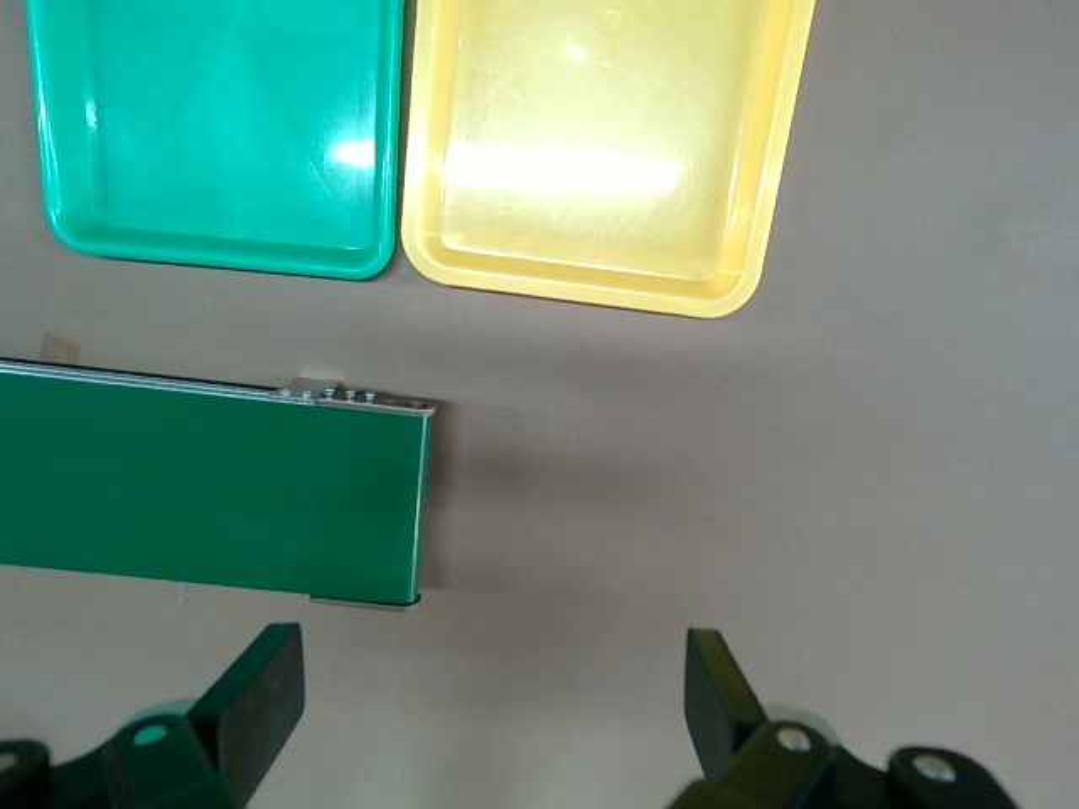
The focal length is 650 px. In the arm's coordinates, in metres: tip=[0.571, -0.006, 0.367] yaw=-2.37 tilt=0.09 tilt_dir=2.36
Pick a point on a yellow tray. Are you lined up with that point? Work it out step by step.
Yellow tray: pixel (601, 152)
Spot straight below the gripper: (524, 385)
Gap right in the picture ≈ 0.060 m
Gap up in the picture ≈ 0.177 m
Picture right, in the arm's axes = (cos(yaw), sin(yaw)) = (cos(-2.37), sin(-2.37)) = (-0.717, -0.697)
Picture up, in the arm's axes = (-sin(yaw), cos(yaw)) = (0.697, -0.717)
Move = gap right × picture right + gap up × picture up = 0.060 × (-0.717, -0.697) + 0.177 × (0.697, -0.717) = (0.080, -0.169) m
Target = tip + move = (0.571, -0.006) + (0.080, -0.169) = (0.651, -0.175) m
Distance to move = √(0.080² + (-0.169)²) = 0.187 m
Lined up (within 0.02 m)? 0.187 ≥ 0.02, so no
